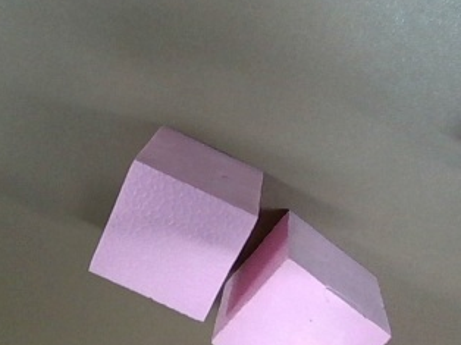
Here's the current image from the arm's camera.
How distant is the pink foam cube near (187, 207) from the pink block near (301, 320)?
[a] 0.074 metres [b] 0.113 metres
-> [a]
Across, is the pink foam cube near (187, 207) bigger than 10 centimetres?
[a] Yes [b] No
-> [b]
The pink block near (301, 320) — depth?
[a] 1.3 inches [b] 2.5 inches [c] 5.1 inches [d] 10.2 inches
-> [d]
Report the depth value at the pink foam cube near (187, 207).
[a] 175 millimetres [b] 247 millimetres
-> [b]
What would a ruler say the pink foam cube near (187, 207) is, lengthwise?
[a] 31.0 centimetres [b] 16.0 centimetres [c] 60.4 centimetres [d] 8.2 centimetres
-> [d]
